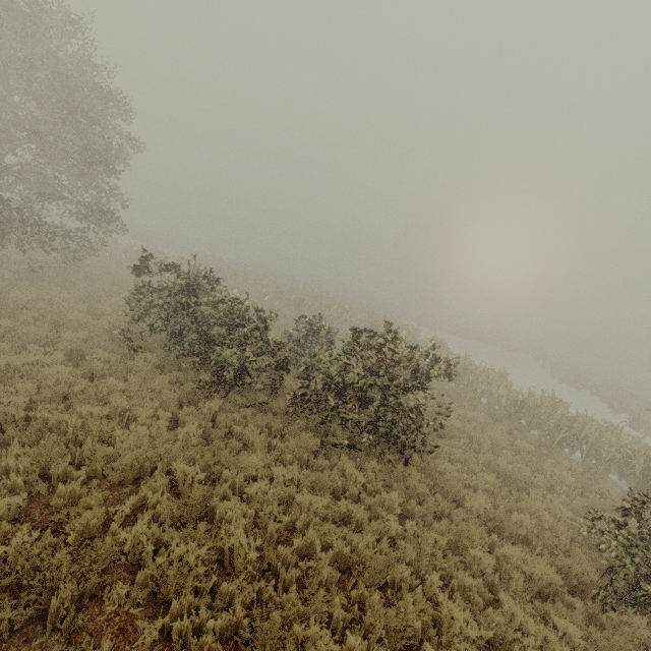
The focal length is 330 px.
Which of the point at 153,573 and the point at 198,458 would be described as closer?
the point at 153,573

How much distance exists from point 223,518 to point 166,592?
4.39ft

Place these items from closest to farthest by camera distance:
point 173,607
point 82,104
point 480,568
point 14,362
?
point 173,607, point 480,568, point 14,362, point 82,104

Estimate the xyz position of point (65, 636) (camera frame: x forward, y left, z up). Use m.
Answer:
(3.61, 2.88, -3.44)

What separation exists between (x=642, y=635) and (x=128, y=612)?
8421 mm

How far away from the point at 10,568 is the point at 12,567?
0.30ft

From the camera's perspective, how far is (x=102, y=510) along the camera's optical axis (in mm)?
4898

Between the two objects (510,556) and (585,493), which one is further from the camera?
(585,493)

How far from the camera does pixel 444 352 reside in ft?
69.5

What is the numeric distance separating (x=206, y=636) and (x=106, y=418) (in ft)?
16.5

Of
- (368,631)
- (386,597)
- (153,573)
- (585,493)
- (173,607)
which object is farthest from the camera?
(585,493)

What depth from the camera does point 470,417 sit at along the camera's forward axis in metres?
13.6

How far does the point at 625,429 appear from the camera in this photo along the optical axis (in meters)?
23.0

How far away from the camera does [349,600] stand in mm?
4973

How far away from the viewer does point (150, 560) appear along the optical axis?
4.48 meters

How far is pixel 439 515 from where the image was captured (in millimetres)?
7500

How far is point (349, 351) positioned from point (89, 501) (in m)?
6.29

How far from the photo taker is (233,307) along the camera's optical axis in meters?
10.7

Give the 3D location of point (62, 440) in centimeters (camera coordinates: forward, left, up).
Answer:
(605, 488, -214)

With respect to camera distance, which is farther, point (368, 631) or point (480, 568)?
point (480, 568)

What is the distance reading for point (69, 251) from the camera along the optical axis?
57.9 feet

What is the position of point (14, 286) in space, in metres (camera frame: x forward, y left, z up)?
(13.12, 12.53, 1.58)
